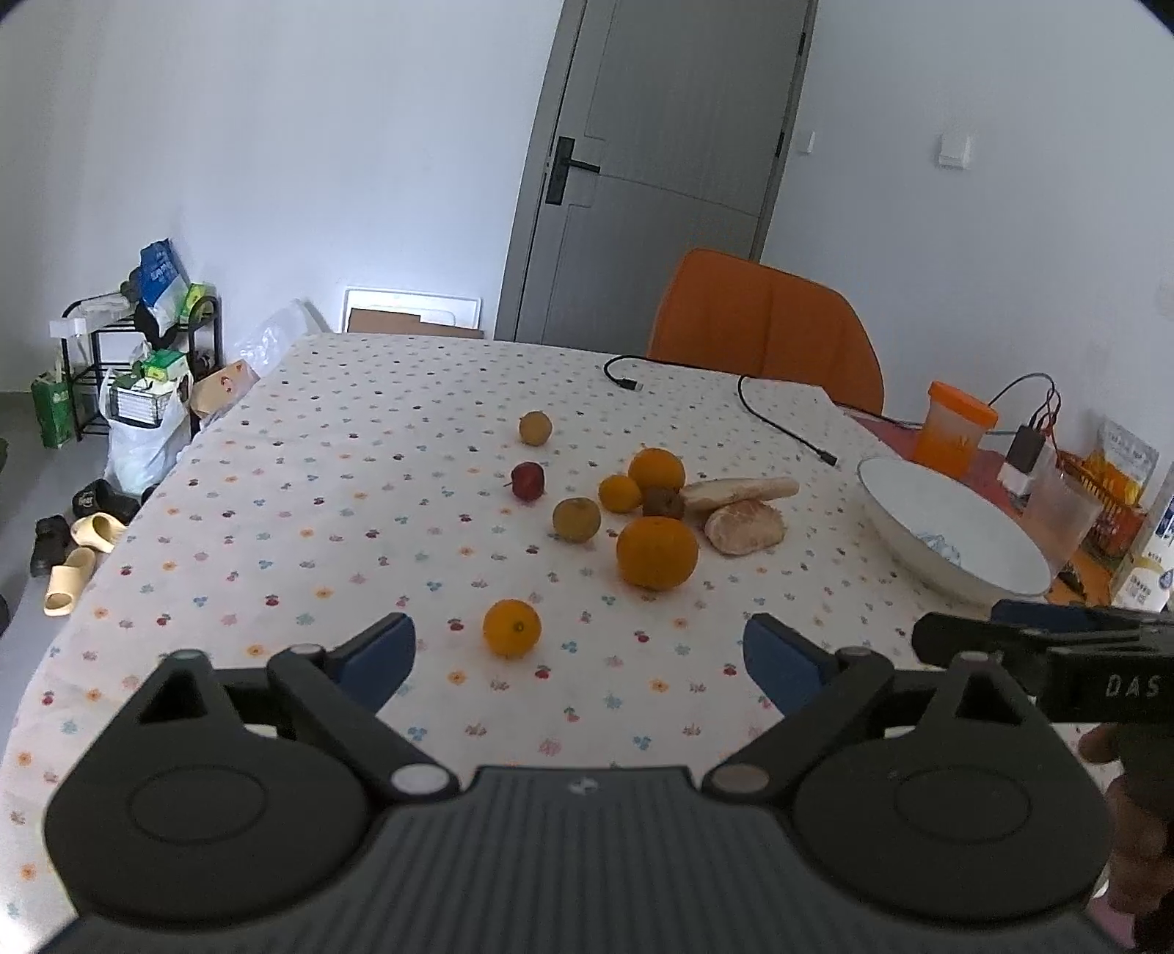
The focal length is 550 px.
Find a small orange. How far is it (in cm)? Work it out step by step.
Pixel: (511, 627)
Edge pixels: (483, 628), (541, 628)
Size in the image = 541 − 483 = 58 px
Physical size ≈ 2.4 cm
Distance from the camera = focal length × physical size / size in the image = 550 × 2.4 / 58 = 22.8 cm
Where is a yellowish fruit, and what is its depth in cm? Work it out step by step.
Pixel: (654, 548)
Edge pixels: (616, 553), (698, 553)
Size in the image = 698 − 616 = 82 px
Physical size ≈ 4.2 cm
Distance from the camera = focal length × physical size / size in the image = 550 × 4.2 / 82 = 28.2 cm
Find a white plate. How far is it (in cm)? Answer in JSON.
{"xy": [939, 528], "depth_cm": 42.1}
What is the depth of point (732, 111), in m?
1.472
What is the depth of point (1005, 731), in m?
0.057
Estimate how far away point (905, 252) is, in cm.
109.7
